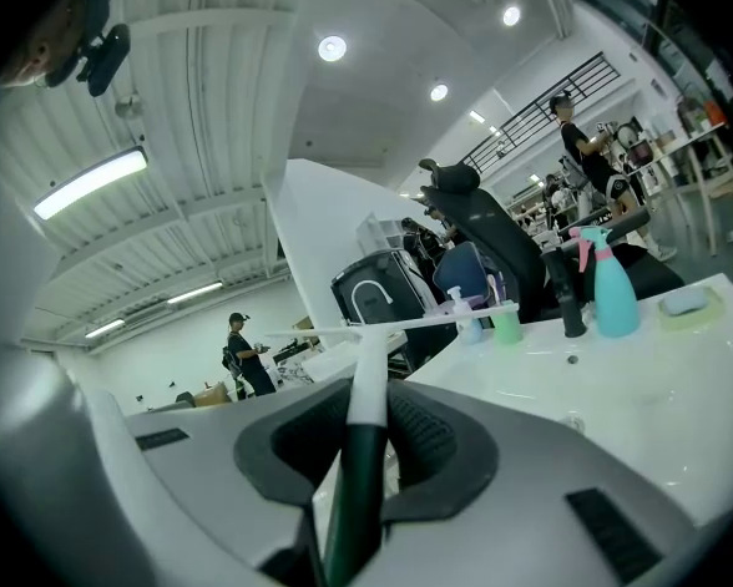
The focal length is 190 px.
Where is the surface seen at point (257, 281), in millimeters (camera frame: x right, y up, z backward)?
(-2530, 284, -4035)

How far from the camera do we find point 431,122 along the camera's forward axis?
423.1cm

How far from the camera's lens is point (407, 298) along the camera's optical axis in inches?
55.70

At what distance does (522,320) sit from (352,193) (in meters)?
3.387

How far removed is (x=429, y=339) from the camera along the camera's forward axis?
1.365 meters

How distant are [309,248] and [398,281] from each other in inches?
33.90

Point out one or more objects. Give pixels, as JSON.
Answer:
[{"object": "blade", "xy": [441, 318]}]

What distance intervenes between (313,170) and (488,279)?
333.8 centimetres

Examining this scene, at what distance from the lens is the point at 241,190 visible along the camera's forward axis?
74.49 inches

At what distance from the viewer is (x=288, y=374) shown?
1464mm

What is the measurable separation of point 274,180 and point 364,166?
5361 millimetres

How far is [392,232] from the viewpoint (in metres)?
2.951

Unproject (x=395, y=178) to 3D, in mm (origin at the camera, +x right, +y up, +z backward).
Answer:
(1040, 4150, -6128)

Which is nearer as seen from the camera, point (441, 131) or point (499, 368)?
point (499, 368)

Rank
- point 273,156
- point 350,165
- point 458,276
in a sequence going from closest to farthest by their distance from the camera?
point 458,276
point 273,156
point 350,165

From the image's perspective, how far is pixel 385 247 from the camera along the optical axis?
2564mm

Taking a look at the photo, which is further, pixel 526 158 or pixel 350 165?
pixel 350 165

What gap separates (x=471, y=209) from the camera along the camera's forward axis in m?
0.581
